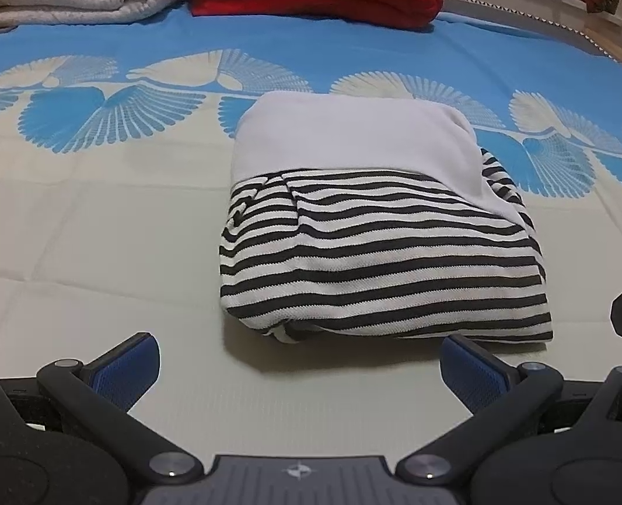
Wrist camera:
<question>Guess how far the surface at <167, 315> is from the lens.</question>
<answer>0.313 m</answer>
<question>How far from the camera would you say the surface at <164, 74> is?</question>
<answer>0.584 m</answer>
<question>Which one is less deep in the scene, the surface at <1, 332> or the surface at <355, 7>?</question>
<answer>The surface at <1, 332></answer>
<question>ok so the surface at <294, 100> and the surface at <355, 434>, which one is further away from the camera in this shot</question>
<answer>The surface at <294, 100></answer>
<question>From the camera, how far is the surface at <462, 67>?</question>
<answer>0.754 m</answer>
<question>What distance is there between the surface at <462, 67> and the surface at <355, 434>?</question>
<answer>0.732 m</answer>
